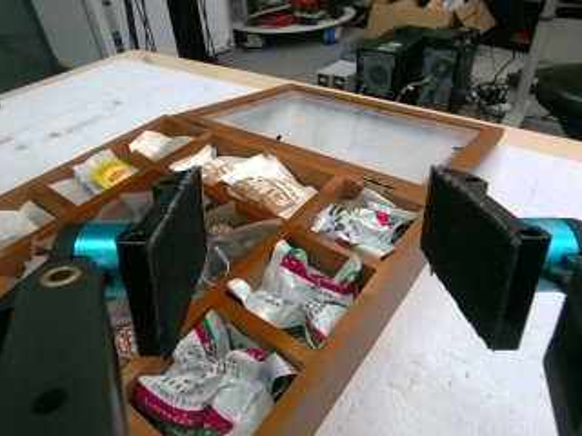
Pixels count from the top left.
(1) What's the distance to the green-and-red foil packets at (299,280) from the camera position? Use inches. Answer in JSON.
Solution: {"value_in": 8.1}
(2) Please tell me the depth of the point at (64,237) as seen from the camera. Use inches. Answer in JSON.
Solution: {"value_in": 3.3}
(3) I'm trying to figure out if the point at (202,395) or the point at (475,40) is closer to the camera. Which? Answer in JSON.
Solution: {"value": "point at (202,395)"}
